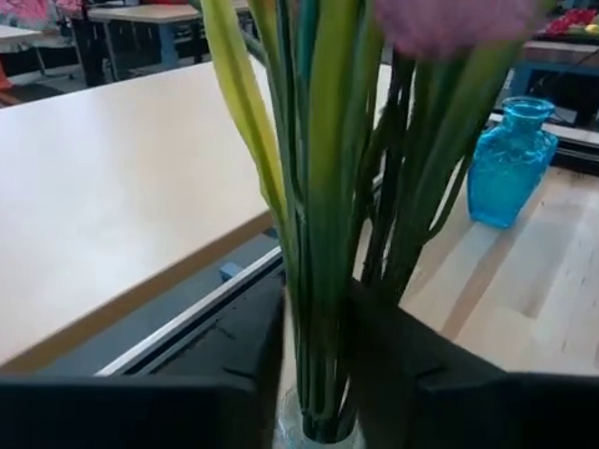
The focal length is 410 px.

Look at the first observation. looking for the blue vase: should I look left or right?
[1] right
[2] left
[1]

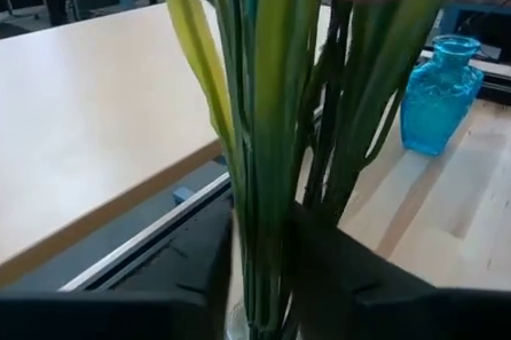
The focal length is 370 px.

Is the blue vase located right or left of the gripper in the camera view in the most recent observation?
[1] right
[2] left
[1]

